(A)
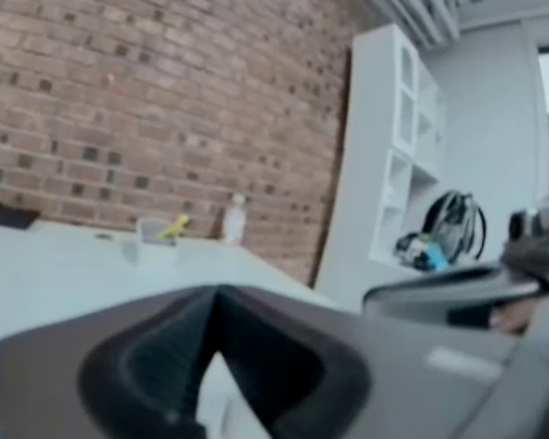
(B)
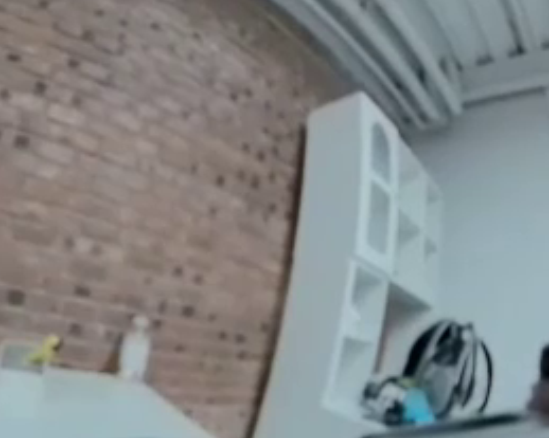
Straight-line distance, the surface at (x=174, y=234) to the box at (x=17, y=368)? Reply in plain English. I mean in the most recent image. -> Close to 62 cm.
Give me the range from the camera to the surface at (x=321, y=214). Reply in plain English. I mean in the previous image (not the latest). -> It's about 128 cm away.
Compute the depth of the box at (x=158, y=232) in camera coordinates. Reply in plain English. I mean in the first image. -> Its depth is about 57 cm.
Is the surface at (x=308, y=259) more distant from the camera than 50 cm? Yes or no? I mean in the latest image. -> yes
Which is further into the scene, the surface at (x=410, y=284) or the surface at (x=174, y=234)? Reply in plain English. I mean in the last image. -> the surface at (x=410, y=284)
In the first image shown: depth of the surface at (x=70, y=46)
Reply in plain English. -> It's roughly 41 cm from the lens.
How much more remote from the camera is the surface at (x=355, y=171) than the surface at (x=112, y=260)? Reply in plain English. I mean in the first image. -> By about 69 cm.
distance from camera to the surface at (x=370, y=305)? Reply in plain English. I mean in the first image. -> The camera is 16 cm from the surface at (x=370, y=305).
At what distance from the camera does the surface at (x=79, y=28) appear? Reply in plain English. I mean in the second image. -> I'd estimate 80 cm.
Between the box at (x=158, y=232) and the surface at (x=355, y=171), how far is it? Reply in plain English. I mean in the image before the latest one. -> Straight line: 93 cm.
